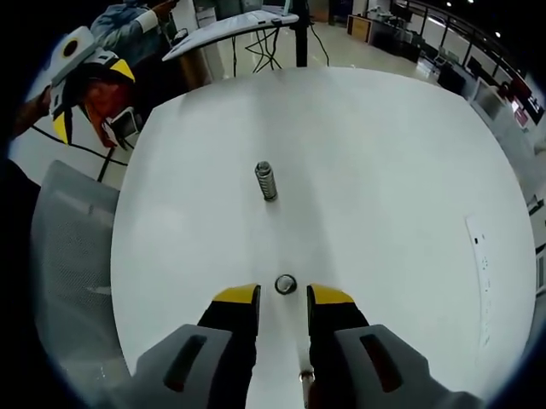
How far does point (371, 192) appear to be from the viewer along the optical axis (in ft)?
0.65

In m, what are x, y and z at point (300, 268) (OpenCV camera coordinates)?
(0.020, 0.060, 0.171)

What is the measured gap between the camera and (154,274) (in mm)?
173

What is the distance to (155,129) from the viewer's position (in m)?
0.29

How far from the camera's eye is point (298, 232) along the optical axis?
186mm

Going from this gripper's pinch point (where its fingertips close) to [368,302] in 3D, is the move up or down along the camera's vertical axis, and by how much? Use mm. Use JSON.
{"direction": "down", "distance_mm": 34}

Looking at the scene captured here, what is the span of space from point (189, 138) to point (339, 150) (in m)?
0.24

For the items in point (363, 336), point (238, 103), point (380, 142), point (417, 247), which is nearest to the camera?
point (363, 336)

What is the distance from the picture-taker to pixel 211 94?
12.54 inches

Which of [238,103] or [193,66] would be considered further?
[193,66]

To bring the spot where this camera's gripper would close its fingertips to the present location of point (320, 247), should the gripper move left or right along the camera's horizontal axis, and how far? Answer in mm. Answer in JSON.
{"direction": "right", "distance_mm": 37}

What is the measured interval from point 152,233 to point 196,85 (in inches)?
80.56

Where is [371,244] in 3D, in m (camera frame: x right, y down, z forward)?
(0.098, 0.039, 0.174)

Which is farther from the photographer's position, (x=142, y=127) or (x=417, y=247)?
(x=142, y=127)

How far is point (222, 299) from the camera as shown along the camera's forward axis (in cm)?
8.5

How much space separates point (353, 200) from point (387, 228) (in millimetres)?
53

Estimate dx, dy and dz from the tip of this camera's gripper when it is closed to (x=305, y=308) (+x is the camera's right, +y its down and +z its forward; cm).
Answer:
(2.1, 3.5, 2.9)

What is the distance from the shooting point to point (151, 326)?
5.69 inches

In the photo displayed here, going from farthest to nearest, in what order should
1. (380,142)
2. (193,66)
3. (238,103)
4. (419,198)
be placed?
1. (193,66)
2. (238,103)
3. (380,142)
4. (419,198)

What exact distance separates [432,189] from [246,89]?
1.258ft

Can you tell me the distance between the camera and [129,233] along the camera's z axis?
197 mm

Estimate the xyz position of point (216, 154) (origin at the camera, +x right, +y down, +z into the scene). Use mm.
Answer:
(-91, -77, 238)

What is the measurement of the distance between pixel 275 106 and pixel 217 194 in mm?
185

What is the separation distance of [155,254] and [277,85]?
1.202ft

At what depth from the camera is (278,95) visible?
29.1cm

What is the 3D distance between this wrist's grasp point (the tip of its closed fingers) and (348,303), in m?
0.06
